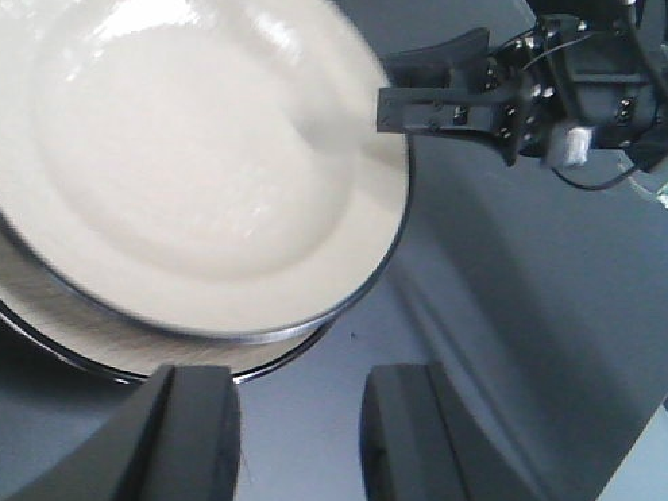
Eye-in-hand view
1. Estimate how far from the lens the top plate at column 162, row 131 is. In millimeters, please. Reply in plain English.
The estimated depth of the top plate at column 162, row 131 from the camera is 336 millimeters.
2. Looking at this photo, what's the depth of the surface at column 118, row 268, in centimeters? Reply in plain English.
The depth of the surface at column 118, row 268 is 29.0 centimeters.
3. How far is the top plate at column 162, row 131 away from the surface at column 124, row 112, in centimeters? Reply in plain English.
Taking depth into account, the top plate at column 162, row 131 and the surface at column 124, row 112 are 2.0 centimeters apart.
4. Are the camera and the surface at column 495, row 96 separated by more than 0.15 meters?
yep
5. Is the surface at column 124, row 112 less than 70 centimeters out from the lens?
yep
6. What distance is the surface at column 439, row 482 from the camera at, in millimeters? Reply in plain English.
The estimated depth of the surface at column 439, row 482 from the camera is 87 millimeters.
